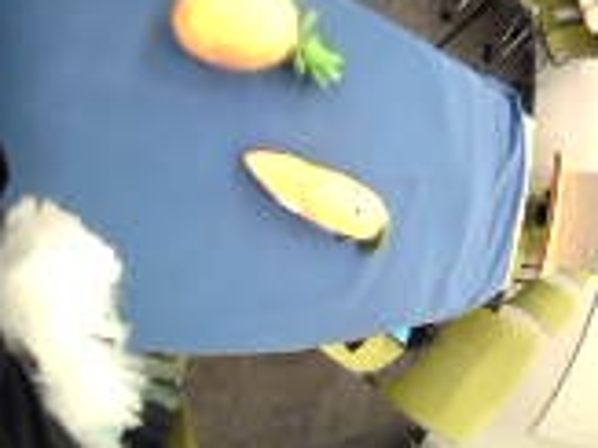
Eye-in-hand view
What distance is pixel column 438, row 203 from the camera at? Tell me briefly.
Roughly 0.420 m.

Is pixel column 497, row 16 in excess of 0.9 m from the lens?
yes

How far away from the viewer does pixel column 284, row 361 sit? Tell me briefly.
I'd say 1.469 m.

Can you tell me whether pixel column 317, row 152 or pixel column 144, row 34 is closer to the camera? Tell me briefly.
Pixel column 144, row 34, it seems.

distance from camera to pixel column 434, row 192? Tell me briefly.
0.410 m or so.

